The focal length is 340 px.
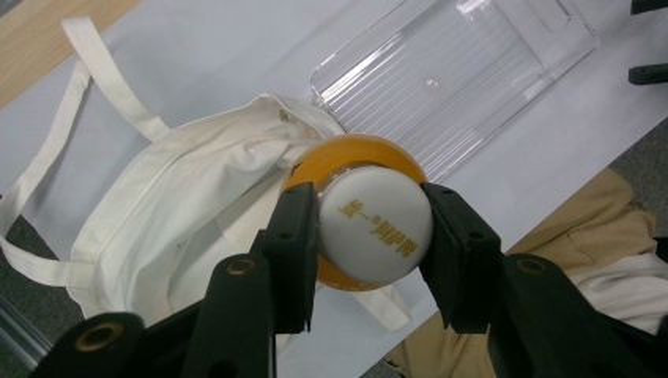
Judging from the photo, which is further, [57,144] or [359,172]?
[57,144]

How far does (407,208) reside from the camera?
91 mm

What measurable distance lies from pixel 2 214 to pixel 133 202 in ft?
0.453

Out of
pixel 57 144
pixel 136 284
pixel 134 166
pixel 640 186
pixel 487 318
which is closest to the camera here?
pixel 487 318

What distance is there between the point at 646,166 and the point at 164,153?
1441mm

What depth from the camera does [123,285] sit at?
0.317 m

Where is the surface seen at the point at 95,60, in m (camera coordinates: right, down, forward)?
(-0.206, -0.111, 0.293)

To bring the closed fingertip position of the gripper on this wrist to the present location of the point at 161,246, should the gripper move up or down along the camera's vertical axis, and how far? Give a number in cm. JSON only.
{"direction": "down", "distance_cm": 4.4}

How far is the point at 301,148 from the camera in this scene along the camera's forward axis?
334mm

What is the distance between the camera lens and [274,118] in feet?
1.105

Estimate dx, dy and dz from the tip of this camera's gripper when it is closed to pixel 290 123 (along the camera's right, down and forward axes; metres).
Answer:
(-0.054, -0.074, 0.232)

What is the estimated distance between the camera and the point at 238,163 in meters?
0.316

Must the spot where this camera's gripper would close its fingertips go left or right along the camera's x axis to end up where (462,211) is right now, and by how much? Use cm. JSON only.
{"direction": "right", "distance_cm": 2.3}

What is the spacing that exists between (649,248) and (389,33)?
48.7cm

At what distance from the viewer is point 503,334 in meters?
0.069

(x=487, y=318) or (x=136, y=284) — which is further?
(x=136, y=284)

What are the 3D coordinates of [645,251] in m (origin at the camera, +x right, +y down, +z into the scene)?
(0.457, 0.091, 0.499)

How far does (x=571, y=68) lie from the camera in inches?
16.28

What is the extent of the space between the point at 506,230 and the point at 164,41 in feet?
1.513

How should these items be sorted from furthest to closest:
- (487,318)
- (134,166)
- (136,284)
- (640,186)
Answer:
(640,186) → (134,166) → (136,284) → (487,318)

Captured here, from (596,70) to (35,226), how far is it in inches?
27.24

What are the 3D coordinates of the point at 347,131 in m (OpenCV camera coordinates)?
(0.015, -0.067, 0.400)

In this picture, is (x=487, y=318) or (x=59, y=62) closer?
(x=487, y=318)

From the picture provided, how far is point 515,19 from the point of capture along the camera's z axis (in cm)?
40.6

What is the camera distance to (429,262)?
96 mm

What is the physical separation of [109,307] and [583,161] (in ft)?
1.871

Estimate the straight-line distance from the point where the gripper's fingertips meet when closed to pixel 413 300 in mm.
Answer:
337
